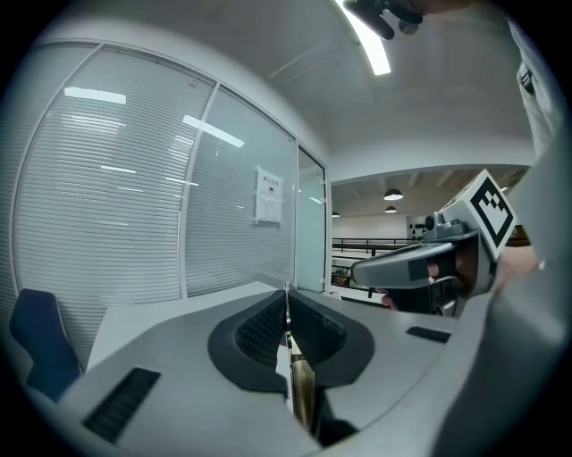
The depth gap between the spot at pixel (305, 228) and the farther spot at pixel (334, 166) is 0.61 metres.
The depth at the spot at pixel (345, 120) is 2.13 metres.
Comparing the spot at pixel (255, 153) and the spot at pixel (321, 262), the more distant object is the spot at pixel (321, 262).
